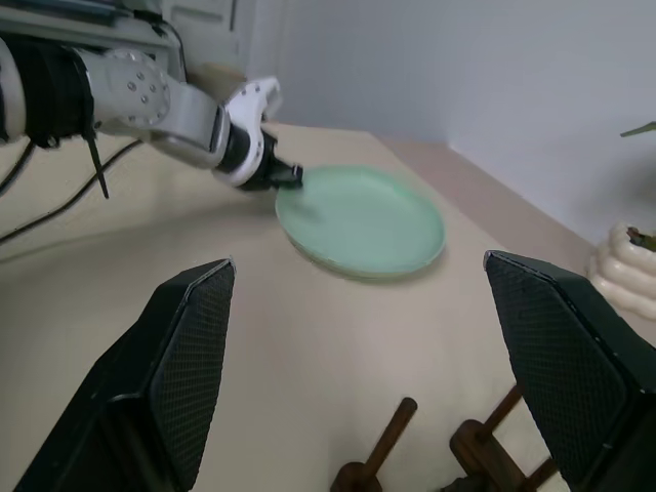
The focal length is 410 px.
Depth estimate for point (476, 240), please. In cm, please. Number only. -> 52.5
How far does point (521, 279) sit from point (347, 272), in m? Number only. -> 0.315
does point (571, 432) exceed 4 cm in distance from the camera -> yes
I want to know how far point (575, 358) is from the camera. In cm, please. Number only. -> 6.8
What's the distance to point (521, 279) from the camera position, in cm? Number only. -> 8.6
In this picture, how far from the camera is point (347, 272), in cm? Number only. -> 40.0
